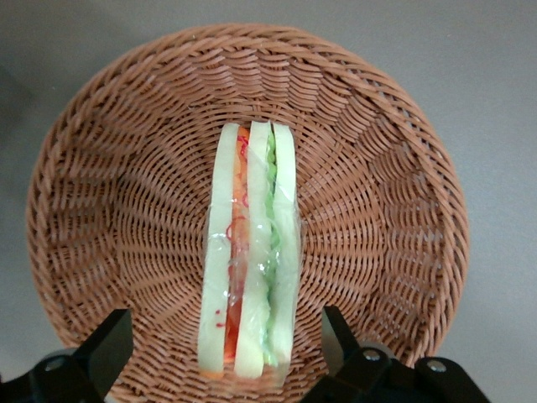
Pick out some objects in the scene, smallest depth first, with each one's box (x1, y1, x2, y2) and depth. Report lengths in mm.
wrapped sandwich: [198, 122, 300, 379]; 169 mm
brown wicker basket: [27, 24, 468, 402]; 255 mm

